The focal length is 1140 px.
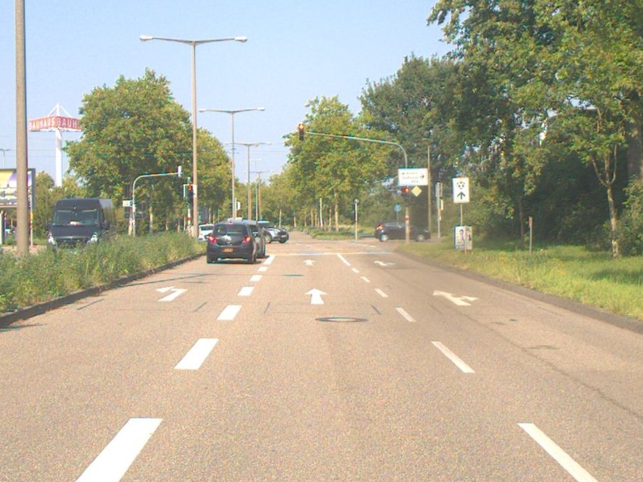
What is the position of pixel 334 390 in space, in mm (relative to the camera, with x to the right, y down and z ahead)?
(118, 1308, 10514)

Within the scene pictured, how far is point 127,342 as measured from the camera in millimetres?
14242

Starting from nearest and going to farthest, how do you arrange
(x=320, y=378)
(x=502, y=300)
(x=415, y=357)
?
(x=320, y=378), (x=415, y=357), (x=502, y=300)

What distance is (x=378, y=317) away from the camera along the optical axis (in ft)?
60.9

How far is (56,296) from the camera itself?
19.8m

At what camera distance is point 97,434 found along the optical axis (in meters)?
8.25

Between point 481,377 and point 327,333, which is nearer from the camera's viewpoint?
point 481,377

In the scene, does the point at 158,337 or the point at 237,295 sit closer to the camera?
the point at 158,337

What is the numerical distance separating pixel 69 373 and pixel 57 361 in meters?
0.94

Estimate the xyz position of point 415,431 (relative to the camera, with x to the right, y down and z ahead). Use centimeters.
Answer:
(70, 134, 852)

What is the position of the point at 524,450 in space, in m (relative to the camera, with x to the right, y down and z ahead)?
(1.38, 1.36, 7.84)

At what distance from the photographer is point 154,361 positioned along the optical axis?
40.5ft

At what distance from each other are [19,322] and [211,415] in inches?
333

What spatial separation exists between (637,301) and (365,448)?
1113 cm

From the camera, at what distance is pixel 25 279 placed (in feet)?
58.6

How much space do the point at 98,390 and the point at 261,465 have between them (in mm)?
3487

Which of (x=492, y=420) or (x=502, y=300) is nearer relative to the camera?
(x=492, y=420)

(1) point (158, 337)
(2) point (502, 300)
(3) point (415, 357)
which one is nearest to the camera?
(3) point (415, 357)

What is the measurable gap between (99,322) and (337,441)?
961cm

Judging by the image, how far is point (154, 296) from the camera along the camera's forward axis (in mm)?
22874

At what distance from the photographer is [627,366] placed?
12.5m

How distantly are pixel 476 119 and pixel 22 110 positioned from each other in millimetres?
25555

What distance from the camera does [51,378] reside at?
10.9 m
